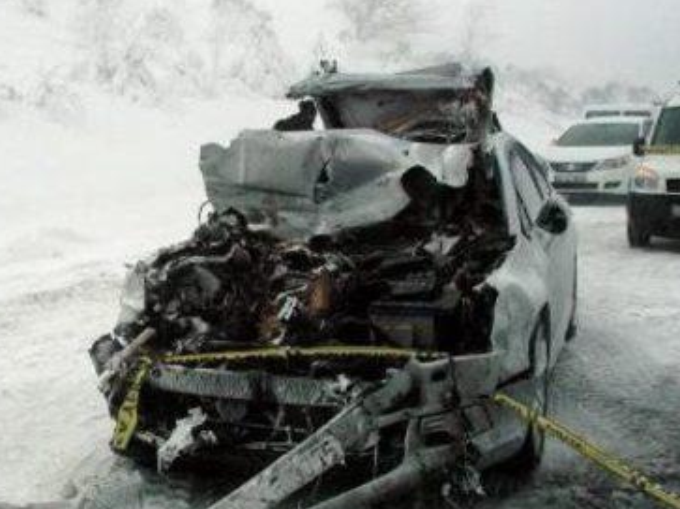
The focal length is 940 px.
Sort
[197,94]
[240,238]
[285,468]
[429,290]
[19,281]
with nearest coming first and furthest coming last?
1. [285,468]
2. [429,290]
3. [240,238]
4. [19,281]
5. [197,94]

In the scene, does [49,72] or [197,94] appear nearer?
[49,72]

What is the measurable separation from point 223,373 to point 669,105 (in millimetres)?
10039

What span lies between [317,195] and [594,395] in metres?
2.18

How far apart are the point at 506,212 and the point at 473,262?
75 centimetres

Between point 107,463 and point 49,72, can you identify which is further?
point 49,72

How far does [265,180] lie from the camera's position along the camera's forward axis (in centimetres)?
574

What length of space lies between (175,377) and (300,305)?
66 centimetres

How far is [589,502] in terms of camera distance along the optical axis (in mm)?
4422

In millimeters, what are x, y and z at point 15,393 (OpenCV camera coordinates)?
(-2092, 901, 5940)

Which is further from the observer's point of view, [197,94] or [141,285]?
[197,94]

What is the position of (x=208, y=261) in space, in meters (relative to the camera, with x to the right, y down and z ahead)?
(-0.67, 0.03, 4.78)

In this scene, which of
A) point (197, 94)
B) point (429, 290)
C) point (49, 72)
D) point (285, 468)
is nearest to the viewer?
point (285, 468)

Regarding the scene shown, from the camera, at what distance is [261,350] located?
4.17 meters

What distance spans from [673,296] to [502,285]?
16.6 feet

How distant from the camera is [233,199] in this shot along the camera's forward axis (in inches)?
230

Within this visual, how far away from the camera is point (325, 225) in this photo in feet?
17.8

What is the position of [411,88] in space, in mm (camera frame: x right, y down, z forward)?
(494, -1160, 6657)

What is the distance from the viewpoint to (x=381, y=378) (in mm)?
4113

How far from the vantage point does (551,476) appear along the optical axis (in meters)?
4.74

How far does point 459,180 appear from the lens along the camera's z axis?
17.3 feet

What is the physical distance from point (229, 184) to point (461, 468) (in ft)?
8.45

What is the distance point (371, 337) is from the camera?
13.9 ft
